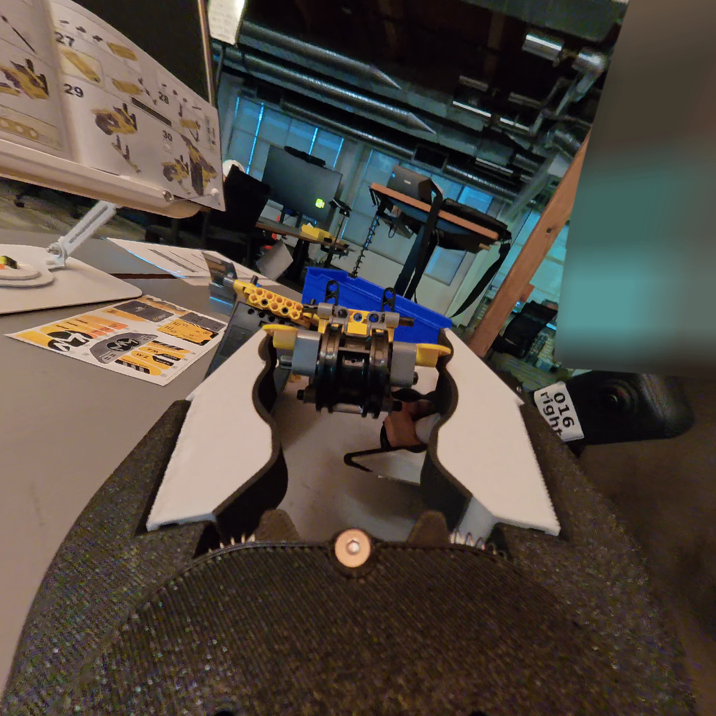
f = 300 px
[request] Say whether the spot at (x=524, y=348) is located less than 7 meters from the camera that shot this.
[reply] yes
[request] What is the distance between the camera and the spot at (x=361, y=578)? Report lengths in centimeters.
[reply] 5 centimeters
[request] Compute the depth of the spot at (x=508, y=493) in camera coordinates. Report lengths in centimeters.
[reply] 6 centimeters
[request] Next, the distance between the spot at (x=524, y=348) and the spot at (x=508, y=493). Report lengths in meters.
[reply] 4.42 meters
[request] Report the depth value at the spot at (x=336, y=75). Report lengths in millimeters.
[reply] 4332 millimeters
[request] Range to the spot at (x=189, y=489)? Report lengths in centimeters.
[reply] 7 centimeters
